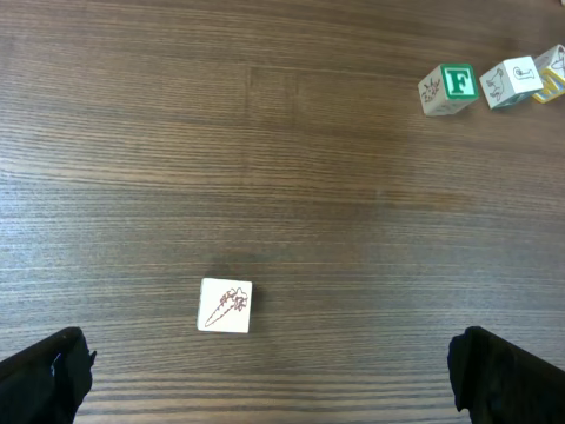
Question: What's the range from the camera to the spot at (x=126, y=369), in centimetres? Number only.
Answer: 23.1

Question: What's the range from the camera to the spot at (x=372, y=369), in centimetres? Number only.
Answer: 26.6

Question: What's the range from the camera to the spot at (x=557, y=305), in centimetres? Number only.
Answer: 31.2

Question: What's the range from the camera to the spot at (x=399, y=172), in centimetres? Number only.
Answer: 30.1

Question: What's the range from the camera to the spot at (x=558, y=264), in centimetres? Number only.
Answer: 32.0

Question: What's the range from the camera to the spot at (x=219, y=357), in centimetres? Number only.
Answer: 24.5

